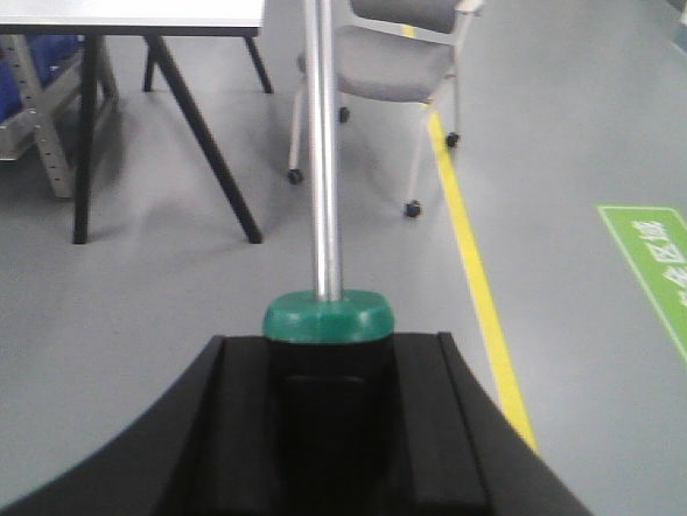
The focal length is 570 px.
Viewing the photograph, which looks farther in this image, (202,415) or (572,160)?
(572,160)

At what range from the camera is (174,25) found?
4.076 feet

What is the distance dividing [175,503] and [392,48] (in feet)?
6.384

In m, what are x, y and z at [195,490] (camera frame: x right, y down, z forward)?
(-0.019, 0.030, 0.076)

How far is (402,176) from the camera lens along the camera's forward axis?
2.090m

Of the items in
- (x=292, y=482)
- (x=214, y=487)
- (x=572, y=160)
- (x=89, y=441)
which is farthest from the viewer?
(x=572, y=160)

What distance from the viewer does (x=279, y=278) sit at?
1684 millimetres

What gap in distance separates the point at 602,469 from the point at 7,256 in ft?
5.476

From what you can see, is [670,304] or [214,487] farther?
[670,304]

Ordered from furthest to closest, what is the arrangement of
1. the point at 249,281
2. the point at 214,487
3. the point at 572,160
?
the point at 572,160 > the point at 249,281 > the point at 214,487

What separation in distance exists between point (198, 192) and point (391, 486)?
1.963m

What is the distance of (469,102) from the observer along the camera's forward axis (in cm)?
254.6

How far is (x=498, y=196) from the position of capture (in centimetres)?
203.6

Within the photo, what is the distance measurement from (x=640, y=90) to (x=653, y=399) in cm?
181.5

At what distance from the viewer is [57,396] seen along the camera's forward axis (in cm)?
137.1

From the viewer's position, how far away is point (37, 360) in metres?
1.440

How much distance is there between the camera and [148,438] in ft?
0.256

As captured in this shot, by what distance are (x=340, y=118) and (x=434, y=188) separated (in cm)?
55.1

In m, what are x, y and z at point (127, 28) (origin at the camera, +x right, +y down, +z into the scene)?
(-0.476, -0.506, 1.247)

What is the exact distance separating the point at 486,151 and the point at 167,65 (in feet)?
4.377

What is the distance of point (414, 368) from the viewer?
0.317 feet

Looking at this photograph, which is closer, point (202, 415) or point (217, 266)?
point (202, 415)

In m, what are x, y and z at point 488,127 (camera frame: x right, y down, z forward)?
(0.599, -0.540, 2.386)
